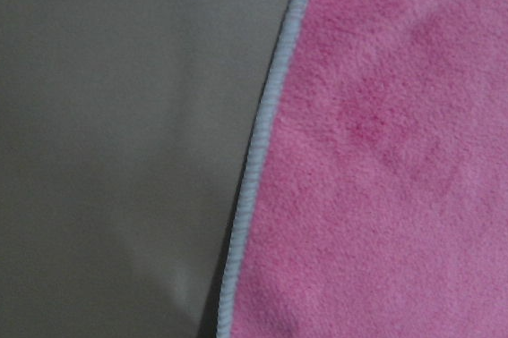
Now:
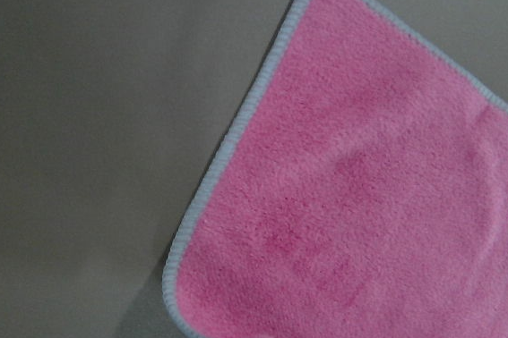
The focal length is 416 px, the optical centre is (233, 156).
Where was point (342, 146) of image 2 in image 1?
[418, 7]
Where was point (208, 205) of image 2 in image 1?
[281, 100]
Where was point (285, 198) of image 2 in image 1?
[363, 79]
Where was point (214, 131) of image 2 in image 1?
[275, 8]
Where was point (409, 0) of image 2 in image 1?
out of view
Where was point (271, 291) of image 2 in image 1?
[365, 189]
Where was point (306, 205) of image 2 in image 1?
[387, 84]
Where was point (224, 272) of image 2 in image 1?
[312, 174]
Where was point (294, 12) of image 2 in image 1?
out of view
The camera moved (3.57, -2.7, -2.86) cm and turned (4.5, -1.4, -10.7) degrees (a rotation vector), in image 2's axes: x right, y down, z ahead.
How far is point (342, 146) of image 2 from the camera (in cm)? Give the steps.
Match in image 1: (418, 7)
Lens distortion: small
Without the rotation = (418, 7) rotated by (-4.5, 1.4, 10.7) degrees = (447, 78)
Shift in x = 447 - 342 = 105 px
Pixels from centre = 447 - 233 = 214 px
Depth = (focal length * move right - pixels from centre * move ahead) / shift = (416 * 3.57 - 214 * (-2.86)) / 105 = (1485.12 - (-612.04)) / 105 = 2097.16 / 105 = 20.0 cm
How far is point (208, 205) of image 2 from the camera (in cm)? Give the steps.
Match in image 1: (281, 100)
Lens distortion: small
Without the rotation = (281, 100) rotated by (-4.5, 1.4, 10.7) degrees = (297, 143)
Shift in x = 297 - 208 = 89 px
Pixels from centre = 297 - 233 = 64 px
Depth = (focal length * move right - pixels from centre * move ahead) / shift = (416 * 3.57 - 64 * (-2.86)) / 89 = (1485.12 - (-183.04)) / 89 = 1668.16 / 89 = 18.7 cm
